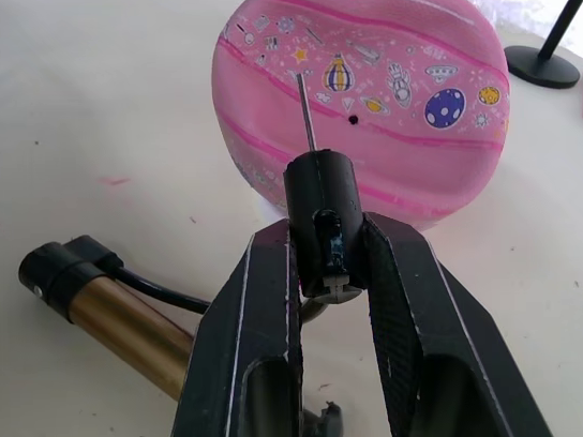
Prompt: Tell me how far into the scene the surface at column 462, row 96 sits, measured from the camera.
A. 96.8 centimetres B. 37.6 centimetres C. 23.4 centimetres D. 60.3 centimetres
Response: C

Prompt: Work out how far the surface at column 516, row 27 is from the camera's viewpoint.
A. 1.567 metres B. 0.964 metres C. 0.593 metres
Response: C

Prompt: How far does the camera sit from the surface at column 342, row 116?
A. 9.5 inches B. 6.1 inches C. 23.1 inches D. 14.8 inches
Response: A

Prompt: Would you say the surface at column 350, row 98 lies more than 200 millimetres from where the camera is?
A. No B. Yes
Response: B

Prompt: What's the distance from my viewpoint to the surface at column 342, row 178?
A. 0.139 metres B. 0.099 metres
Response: B

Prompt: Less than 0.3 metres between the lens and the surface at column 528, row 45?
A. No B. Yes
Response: A

